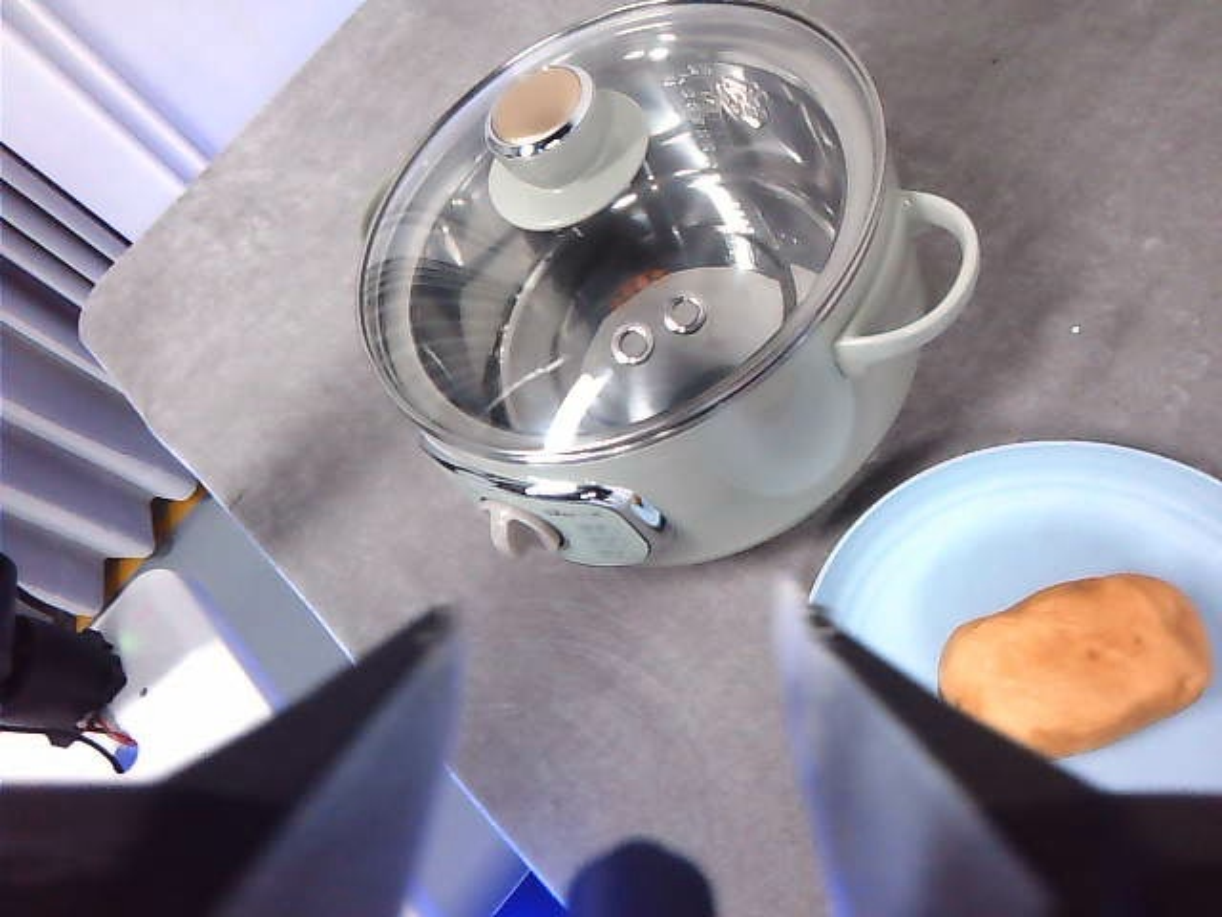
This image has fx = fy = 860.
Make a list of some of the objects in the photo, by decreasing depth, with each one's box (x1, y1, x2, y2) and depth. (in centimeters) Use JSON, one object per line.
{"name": "white electric cooking pot", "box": [359, 2, 980, 565], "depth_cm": 49.6}
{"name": "light blue plate", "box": [811, 441, 1222, 793], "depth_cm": 37.6}

